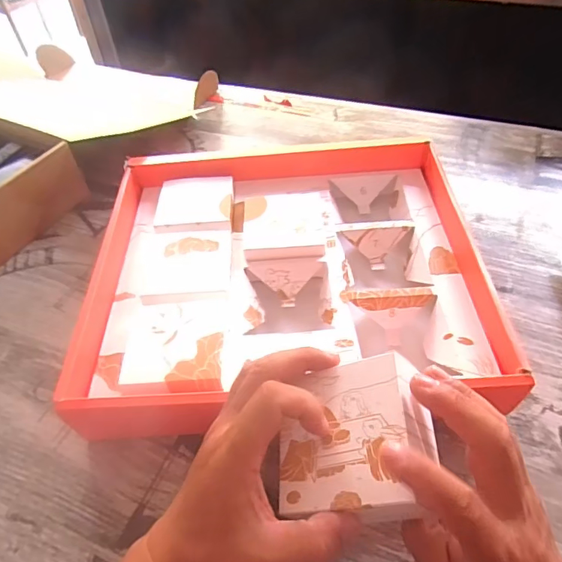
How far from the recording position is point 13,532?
37.1 centimetres

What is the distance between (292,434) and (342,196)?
36.2cm

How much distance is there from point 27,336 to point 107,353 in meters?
0.13

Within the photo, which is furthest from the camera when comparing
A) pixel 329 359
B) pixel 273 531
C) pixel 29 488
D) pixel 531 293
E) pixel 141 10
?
pixel 141 10

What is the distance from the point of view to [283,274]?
19.34 inches

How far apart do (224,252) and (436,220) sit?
23.8 cm

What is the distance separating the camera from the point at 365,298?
1.479ft

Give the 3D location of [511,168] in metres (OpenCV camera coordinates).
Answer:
(0.312, -0.152, 0.632)

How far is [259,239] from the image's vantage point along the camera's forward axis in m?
0.50

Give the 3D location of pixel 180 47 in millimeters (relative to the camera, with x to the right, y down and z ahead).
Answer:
(-477, -1112, 2227)

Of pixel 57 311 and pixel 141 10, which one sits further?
pixel 141 10

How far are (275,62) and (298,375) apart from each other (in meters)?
2.21

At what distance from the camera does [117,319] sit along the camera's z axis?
0.46 metres

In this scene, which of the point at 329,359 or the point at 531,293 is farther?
the point at 531,293

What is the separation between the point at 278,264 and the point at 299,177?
0.529ft

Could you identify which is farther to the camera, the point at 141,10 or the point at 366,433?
the point at 141,10

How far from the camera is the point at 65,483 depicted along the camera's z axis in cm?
39.3

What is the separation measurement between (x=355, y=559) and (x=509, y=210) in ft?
1.43

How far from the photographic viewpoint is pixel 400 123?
721 mm

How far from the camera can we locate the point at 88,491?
1.276 ft

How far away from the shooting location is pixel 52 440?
41.7cm

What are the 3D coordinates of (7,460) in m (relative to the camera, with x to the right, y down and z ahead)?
(-0.239, 0.157, 0.410)

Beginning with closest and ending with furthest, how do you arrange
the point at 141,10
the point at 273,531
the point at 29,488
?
1. the point at 273,531
2. the point at 29,488
3. the point at 141,10
